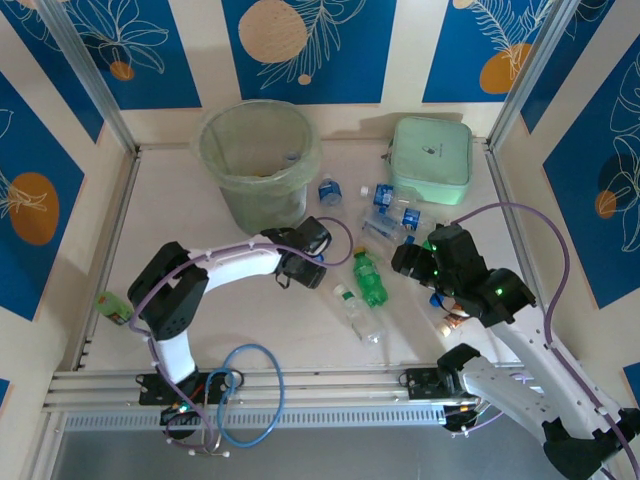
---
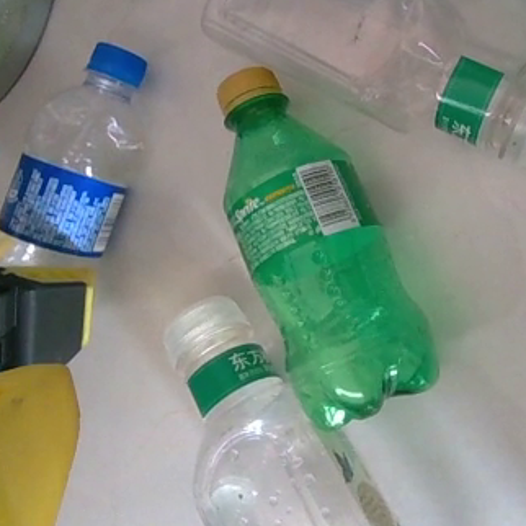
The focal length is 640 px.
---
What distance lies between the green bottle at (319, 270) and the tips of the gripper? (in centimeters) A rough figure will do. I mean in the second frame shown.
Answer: 16 cm
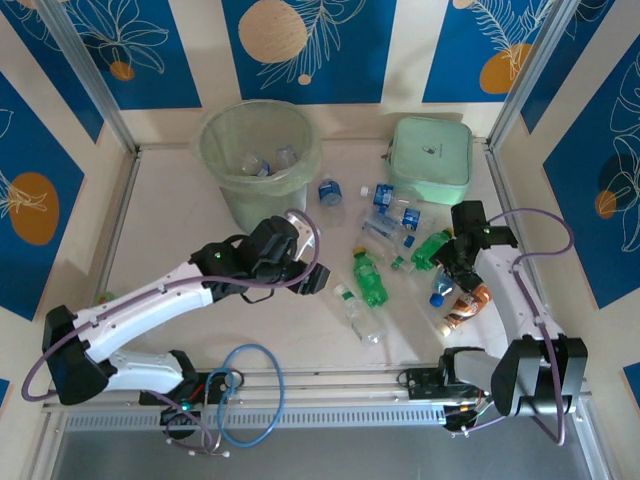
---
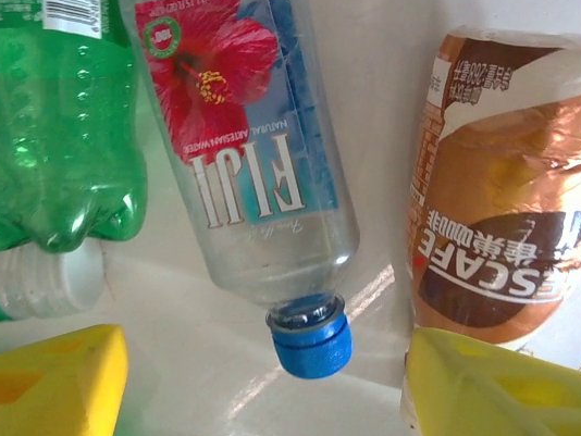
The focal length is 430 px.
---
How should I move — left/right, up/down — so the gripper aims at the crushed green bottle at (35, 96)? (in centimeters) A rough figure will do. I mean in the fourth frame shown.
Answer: 7 cm left and 4 cm up
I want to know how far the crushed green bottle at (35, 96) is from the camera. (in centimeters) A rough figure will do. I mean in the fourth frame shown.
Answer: 13 cm
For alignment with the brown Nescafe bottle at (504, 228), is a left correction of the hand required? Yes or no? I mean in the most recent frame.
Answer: No
